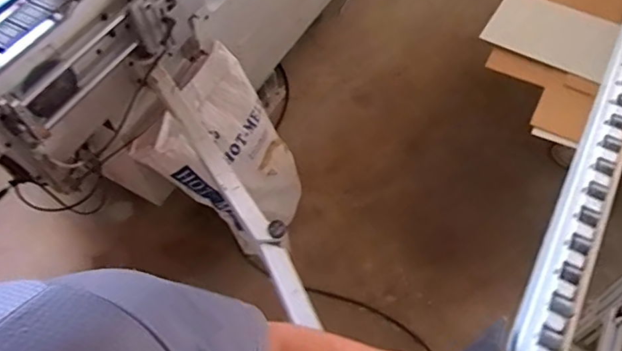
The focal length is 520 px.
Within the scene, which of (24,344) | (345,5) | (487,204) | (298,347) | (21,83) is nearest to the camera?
(24,344)

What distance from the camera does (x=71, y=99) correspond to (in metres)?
1.15

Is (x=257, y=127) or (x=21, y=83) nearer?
(x=21, y=83)

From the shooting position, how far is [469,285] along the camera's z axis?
1.69 metres

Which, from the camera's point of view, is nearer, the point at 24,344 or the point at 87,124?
the point at 24,344

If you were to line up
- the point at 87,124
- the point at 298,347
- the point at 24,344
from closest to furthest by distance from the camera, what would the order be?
the point at 24,344, the point at 298,347, the point at 87,124

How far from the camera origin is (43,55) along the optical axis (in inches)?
43.70

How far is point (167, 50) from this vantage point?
1.30 metres

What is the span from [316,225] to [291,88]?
1.968 feet

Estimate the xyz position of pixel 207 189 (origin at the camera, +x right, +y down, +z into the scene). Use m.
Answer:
(-0.303, 0.042, 1.540)

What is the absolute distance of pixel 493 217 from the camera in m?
1.75

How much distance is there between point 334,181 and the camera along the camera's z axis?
6.338ft

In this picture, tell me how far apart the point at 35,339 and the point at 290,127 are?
1831 mm

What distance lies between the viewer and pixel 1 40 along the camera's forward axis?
1125mm

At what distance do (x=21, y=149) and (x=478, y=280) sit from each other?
1354 mm

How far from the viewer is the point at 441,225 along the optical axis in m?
1.78

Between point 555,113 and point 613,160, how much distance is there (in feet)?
2.92

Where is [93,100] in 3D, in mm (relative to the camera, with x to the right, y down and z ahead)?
(-496, -171, 1198)

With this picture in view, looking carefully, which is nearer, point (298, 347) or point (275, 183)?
point (298, 347)

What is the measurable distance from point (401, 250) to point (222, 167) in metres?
0.85

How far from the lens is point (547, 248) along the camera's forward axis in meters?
0.77

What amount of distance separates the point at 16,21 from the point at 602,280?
67.48 inches

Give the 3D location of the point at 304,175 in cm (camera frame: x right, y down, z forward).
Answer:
(-2.4, -0.1, 193.9)
